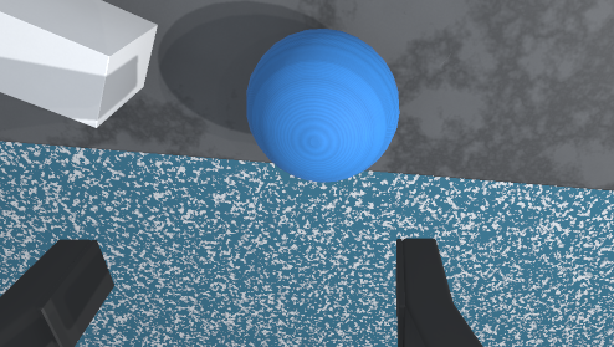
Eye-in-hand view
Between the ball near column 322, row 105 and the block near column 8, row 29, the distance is 121mm.
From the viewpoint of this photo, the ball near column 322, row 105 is 186mm away.
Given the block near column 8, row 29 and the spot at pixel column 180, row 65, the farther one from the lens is the spot at pixel column 180, row 65.
